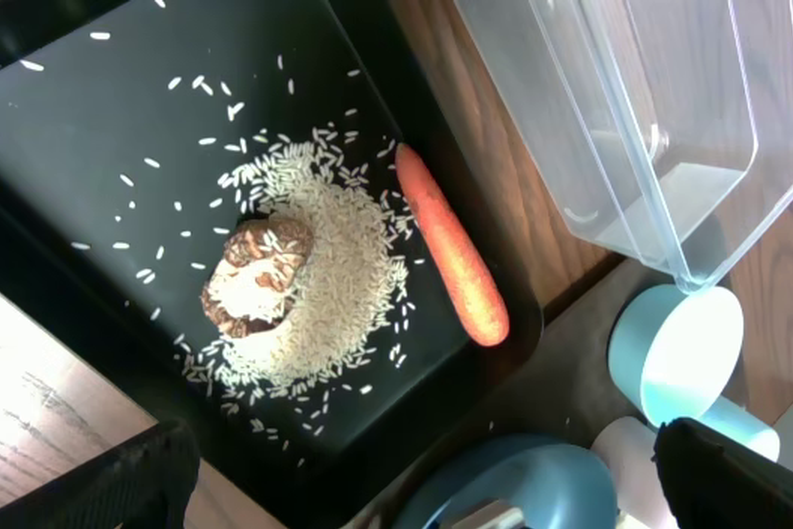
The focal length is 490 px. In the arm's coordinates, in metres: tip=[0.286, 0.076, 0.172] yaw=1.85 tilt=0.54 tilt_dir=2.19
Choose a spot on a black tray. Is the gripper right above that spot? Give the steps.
Black tray: pixel (57, 128)
Going straight down, the gripper lands at: (262, 258)
Gap right in the picture ≈ -0.073 m
Gap up in the picture ≈ 0.057 m
Picture right, in the arm's axes = (cos(yaw), sin(yaw)) = (cos(1.85), sin(1.85)) = (-0.276, 0.961)
Picture up, in the arm's axes = (-sin(yaw), cos(yaw)) = (-0.961, -0.276)
Move = gap right × picture right + gap up × picture up = -0.073 × (-0.276, 0.961) + 0.057 × (-0.961, -0.276) = (-0.035, -0.086) m
New position = tip + move = (0.286, 0.076) + (-0.035, -0.086) = (0.251, -0.010) m
Length of the move = √((-0.035)² + (-0.086)²) = 0.093 m
Lined up (within 0.02 m)? 0.093 ≥ 0.02, so no
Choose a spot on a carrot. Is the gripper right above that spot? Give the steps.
Carrot: pixel (467, 280)
Going straight down, the gripper lands at: (262, 258)
Gap right in the picture ≈ 0.113 m
Gap up in the picture ≈ -0.026 m
Picture right, in the arm's axes = (cos(yaw), sin(yaw)) = (cos(1.85), sin(1.85)) = (-0.276, 0.961)
Picture up, in the arm's axes = (-sin(yaw), cos(yaw)) = (-0.961, -0.276)
Move = gap right × picture right + gap up × picture up = 0.113 × (-0.276, 0.961) + (-0.026) × (-0.961, -0.276) = (-0.006, 0.116) m
New position = tip + move = (0.286, 0.076) + (-0.006, 0.116) = (0.280, 0.192) m
Length of the move = √((-0.006)² + 0.116²) = 0.116 m
Lined up (within 0.02 m)? 0.116 ≥ 0.02, so no
